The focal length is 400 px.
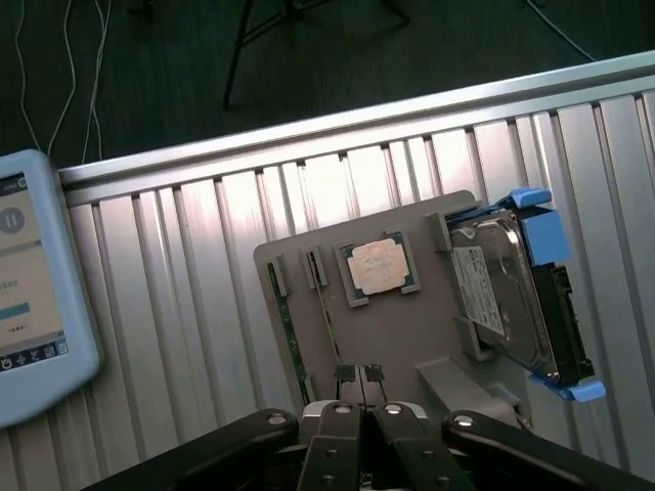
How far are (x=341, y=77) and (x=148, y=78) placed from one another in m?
0.596

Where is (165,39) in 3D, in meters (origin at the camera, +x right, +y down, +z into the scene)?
(-0.501, -0.658, 1.242)

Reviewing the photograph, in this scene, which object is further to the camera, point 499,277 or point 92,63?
point 92,63

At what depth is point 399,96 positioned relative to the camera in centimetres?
120.2

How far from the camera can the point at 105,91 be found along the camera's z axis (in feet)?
4.094

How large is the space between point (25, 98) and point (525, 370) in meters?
1.567

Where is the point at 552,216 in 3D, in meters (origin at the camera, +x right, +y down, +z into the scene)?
(0.120, -0.018, 0.213)

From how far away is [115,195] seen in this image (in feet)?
1.248

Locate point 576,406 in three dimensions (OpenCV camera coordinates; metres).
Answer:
(0.231, 0.144, 0.367)

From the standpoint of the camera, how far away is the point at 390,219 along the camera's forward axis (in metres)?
0.366

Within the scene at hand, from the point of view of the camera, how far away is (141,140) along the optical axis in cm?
122.8

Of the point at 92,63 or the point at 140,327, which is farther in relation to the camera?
the point at 92,63

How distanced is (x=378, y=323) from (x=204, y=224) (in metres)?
0.185

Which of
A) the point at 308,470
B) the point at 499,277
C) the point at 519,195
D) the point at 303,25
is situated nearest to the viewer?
the point at 308,470

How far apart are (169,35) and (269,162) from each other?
113.2 cm

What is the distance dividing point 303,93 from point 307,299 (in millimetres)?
991

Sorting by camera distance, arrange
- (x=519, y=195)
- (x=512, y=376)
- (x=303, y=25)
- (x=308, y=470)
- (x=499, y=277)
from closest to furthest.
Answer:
(x=308, y=470)
(x=519, y=195)
(x=499, y=277)
(x=512, y=376)
(x=303, y=25)

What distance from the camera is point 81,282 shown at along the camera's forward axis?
0.354 m

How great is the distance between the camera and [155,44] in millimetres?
1243

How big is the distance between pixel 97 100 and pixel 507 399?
1.392 m

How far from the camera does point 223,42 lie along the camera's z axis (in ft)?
4.033

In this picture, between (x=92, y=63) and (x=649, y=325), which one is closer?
(x=649, y=325)

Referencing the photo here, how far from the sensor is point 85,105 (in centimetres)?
125.2
